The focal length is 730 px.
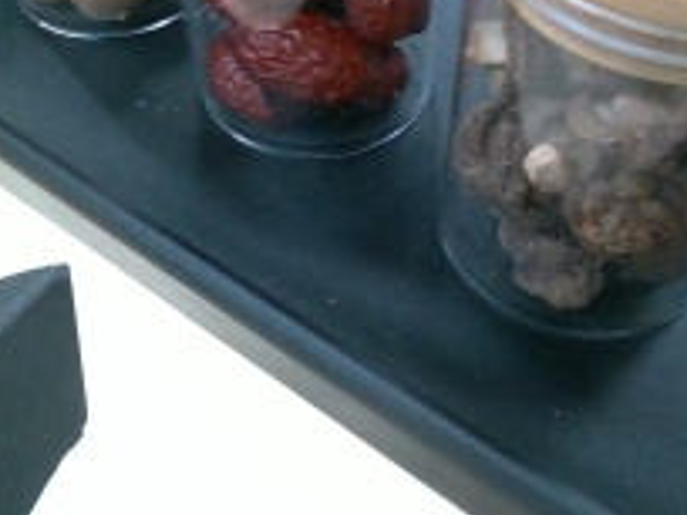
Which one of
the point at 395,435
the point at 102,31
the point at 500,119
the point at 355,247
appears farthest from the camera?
the point at 102,31

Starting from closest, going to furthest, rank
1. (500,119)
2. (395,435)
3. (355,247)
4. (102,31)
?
(500,119) → (395,435) → (355,247) → (102,31)

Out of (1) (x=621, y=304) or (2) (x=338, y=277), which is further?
(2) (x=338, y=277)

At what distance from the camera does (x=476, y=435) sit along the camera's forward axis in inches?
5.51

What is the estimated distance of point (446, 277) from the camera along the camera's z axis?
0.167m

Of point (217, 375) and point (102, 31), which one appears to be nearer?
point (217, 375)

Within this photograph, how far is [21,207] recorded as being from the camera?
7.56 inches

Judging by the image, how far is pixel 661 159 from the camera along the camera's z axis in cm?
11.6

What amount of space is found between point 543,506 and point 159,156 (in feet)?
0.405

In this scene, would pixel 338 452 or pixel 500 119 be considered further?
pixel 338 452

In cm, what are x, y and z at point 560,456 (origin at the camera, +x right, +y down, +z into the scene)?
(4.2, 3.9, 14.3)

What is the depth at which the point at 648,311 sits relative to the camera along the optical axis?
0.496 feet

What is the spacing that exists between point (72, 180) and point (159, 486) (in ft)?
0.252

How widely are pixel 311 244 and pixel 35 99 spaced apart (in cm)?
9.2

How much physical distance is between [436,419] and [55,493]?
78 mm

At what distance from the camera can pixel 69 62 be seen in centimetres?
21.0

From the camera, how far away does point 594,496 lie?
0.453 feet

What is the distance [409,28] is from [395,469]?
0.099m

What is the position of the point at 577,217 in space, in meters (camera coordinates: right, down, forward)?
(0.042, -0.007, 0.131)

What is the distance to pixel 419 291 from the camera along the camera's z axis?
165mm

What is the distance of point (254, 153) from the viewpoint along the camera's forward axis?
7.46 inches

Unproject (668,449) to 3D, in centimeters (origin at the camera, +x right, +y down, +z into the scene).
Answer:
(6.4, 3.8, 14.3)

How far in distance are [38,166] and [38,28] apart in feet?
0.199
